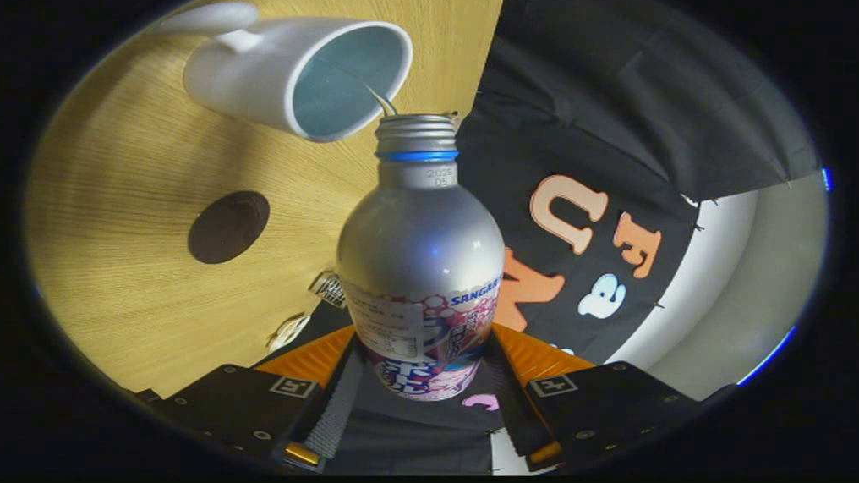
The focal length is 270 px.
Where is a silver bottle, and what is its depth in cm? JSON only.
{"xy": [419, 256], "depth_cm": 8.7}
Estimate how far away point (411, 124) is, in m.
0.09
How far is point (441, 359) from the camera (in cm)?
10.7
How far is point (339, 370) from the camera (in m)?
0.10
